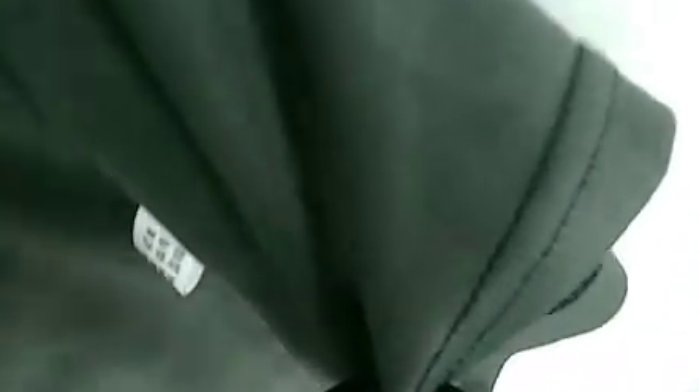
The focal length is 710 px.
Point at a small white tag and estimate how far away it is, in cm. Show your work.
Pixel: (166, 250)
Edge pixels: (133, 221), (197, 285)
Size in pixels = sqrt((197 - 133)^2 + (285 - 221)^2) = 91 px
Physical size: about 1.9 cm
Distance = focal length * physical size / size in pixels = 710 * 1.9 / 91 = 14.8 cm
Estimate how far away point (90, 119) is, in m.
0.143
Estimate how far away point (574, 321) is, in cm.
16.0
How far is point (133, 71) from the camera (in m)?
0.138
